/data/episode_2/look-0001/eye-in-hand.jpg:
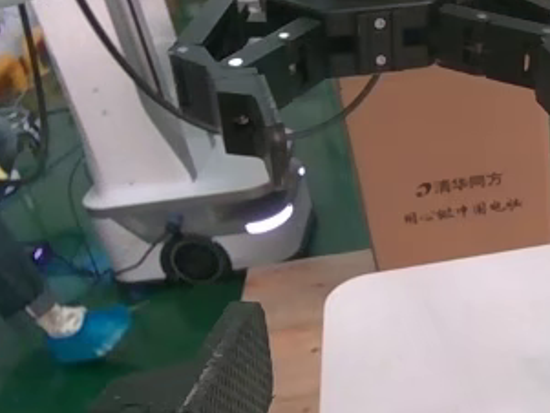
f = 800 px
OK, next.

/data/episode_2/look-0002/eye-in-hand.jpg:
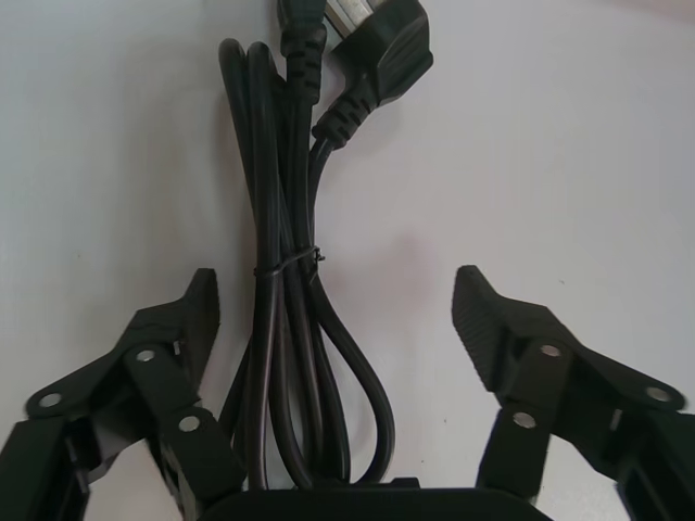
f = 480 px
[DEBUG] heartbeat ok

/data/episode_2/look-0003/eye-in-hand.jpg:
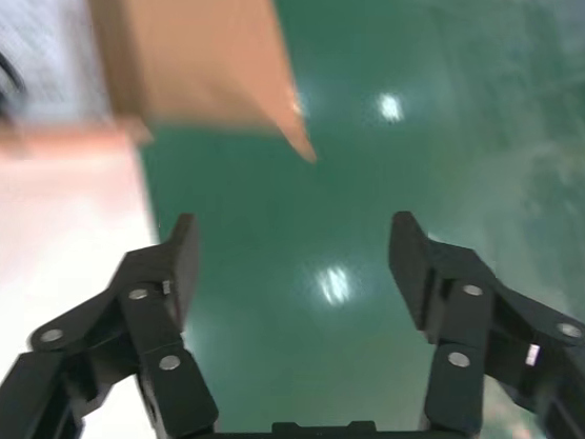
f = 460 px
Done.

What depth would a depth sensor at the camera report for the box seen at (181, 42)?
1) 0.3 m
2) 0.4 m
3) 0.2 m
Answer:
2
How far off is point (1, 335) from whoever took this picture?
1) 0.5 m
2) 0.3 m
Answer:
2
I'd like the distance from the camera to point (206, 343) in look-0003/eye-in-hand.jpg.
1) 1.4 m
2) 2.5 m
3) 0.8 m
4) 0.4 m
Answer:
4
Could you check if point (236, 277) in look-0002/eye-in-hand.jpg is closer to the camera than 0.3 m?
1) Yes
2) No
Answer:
1
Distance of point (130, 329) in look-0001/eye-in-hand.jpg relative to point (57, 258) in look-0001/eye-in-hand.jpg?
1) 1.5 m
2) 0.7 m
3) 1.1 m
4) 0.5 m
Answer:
4
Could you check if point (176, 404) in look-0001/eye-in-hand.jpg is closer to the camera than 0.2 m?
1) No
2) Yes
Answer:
2
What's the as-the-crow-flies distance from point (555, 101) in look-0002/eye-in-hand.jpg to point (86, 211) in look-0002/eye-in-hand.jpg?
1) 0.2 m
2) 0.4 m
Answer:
1
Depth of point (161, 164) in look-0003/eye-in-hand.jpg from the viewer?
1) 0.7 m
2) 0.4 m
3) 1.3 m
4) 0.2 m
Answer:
2
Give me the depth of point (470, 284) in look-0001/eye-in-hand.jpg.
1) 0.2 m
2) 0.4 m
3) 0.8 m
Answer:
3
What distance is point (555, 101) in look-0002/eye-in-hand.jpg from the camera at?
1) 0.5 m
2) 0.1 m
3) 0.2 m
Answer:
3
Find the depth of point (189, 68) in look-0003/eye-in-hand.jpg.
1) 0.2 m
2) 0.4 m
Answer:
2
